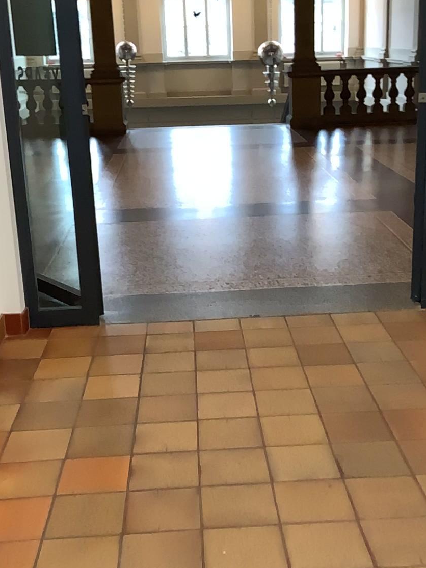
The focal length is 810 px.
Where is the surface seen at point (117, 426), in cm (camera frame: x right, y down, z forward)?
(-38, 57, 331)

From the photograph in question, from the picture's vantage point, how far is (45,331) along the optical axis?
14.2 ft

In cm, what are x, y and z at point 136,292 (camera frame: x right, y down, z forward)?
(-45, 5, 487)

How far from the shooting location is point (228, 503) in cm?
276

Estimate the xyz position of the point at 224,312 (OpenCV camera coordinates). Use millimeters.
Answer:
(66, 157, 4579)

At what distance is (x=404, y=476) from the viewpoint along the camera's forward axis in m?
2.87

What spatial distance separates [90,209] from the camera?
14.1 feet

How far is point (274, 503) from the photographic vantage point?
108 inches

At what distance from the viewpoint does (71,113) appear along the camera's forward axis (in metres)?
4.28

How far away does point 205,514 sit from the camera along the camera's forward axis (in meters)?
2.70

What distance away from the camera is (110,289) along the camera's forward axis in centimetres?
493

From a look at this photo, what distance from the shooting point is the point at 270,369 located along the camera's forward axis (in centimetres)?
380
